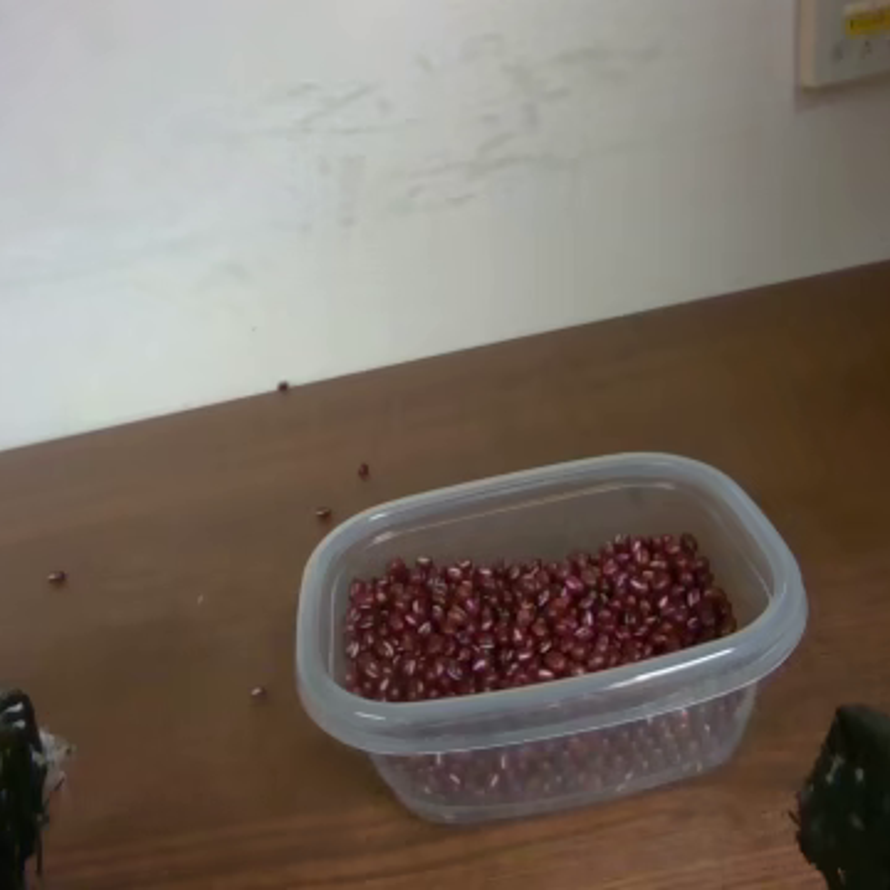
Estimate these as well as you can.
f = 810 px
How far away from the viewer does the bowl at pixel 569,742 sit?
around 24.4 cm
Can the hand, opened 7 cm, get around the bowl at pixel 569,742?
no
